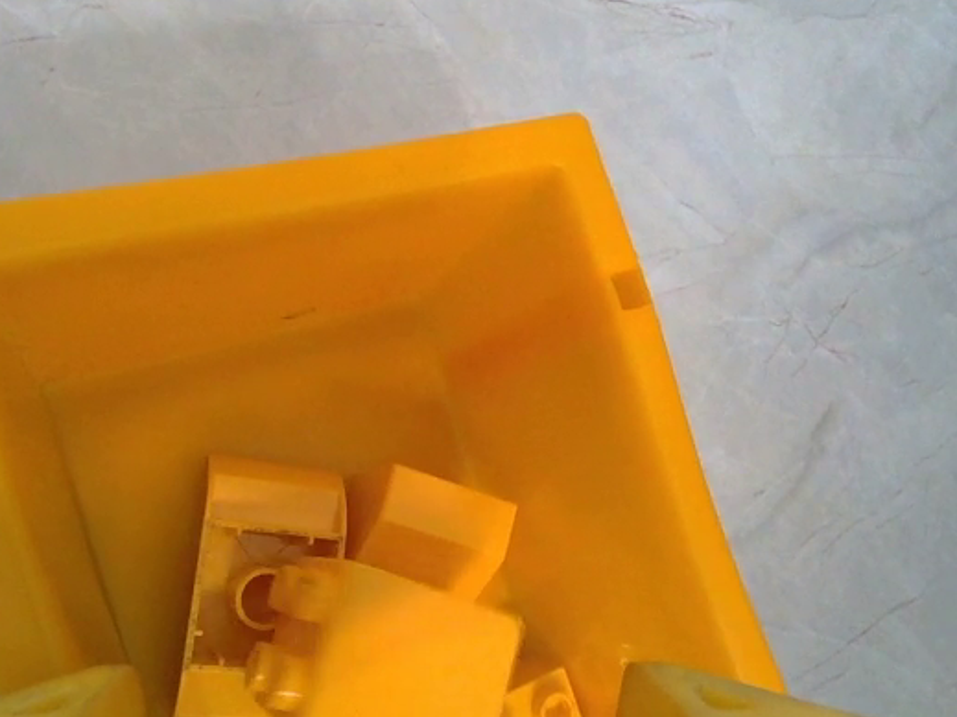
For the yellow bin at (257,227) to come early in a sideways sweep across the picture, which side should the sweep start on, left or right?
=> left
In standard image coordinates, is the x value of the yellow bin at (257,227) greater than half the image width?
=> no
